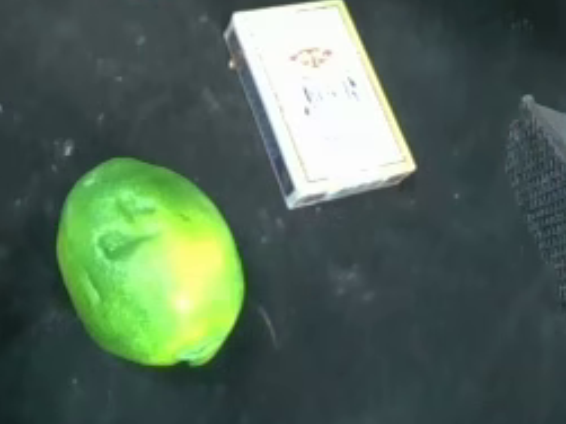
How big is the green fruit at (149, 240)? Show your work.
Physical size ≈ 7.1 cm
Edges: (149, 165), (149, 364)
Size in pixels = 364 − 165 = 199 px
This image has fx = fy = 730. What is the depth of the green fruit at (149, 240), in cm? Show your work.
Distance = focal length × physical size / size in pixels = 730 × 7.1 / 199 = 26.0 cm
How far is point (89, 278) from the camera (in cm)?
25.5
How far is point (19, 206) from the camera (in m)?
0.31
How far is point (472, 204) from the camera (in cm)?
36.0
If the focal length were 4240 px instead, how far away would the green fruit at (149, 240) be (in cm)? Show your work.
Distance = focal length × physical size / size in pixels = 4240 × 7.1 / 199 = 151.3 cm
